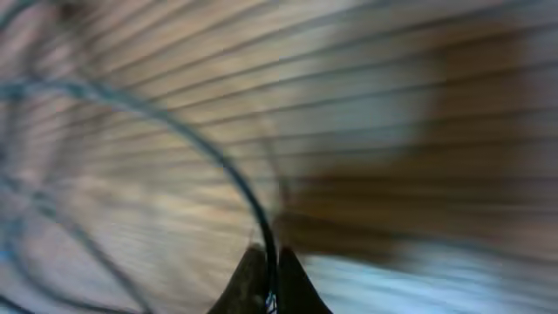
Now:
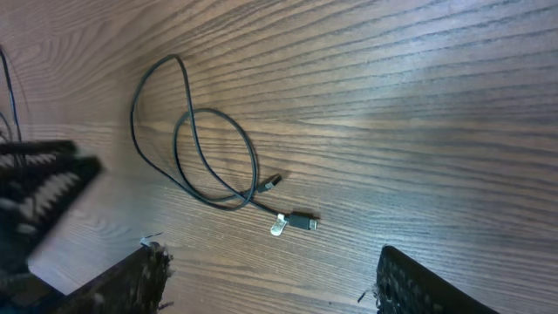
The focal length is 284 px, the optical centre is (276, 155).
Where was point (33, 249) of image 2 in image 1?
moved
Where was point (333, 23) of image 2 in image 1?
out of view
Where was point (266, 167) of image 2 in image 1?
out of view
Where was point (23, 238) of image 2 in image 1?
moved
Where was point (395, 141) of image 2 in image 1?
out of view
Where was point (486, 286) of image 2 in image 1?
out of view
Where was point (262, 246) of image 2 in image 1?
out of view
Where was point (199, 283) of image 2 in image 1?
out of view
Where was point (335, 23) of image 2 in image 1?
out of view
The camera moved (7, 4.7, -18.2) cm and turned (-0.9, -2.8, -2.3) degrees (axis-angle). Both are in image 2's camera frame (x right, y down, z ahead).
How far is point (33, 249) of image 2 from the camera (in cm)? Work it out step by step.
Same point in image 1: it moved, so can't triangulate
Depth ≈ 18.9 cm
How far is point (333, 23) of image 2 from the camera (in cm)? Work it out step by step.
Same point in image 1: out of view, so can't triangulate
Depth ≈ 20.1 cm
